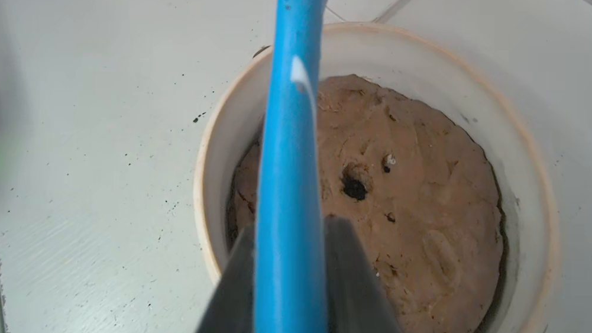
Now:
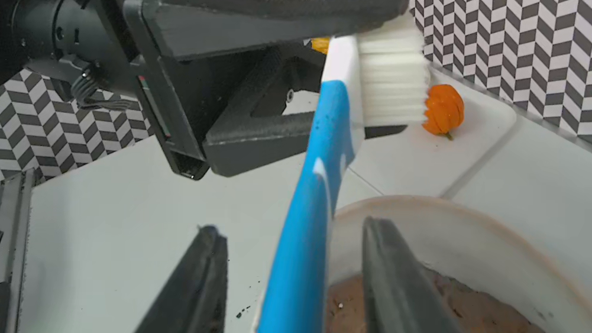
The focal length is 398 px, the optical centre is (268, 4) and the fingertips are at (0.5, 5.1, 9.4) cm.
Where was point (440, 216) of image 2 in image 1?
[387, 41]
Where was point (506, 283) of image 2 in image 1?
[439, 94]
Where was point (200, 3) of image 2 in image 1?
out of view
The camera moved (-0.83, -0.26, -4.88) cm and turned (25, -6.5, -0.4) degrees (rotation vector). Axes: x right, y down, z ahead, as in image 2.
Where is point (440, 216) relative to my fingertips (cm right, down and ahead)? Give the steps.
In image 1: (387, 41)
Lens distortion: small, but non-square pixels can throw off triangulation
Depth by eye ≈ 29.0 cm
Right of the camera ≈ 12.4 cm
Down from the camera ≈ 14.4 cm
From the fingertips = (right, down, depth) - fingertips = (12.4, 14.4, 29.0) - (0.5, 5.1, 9.4) = (11.9, 9.3, 19.6) cm
Is that point where the fingertips would close? no
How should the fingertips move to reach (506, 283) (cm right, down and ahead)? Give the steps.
In image 1: (439, 94)
Lens distortion: small, but non-square pixels can throw off triangulation
Depth by eye ≈ 26.1 cm
Right of the camera ≈ 15.5 cm
Down from the camera ≈ 17.1 cm
From the fingertips = (right, down, depth) - fingertips = (15.5, 17.1, 26.1) - (0.5, 5.1, 9.4) = (15.0, 12.0, 16.7) cm
Is that point where the fingertips would close? no
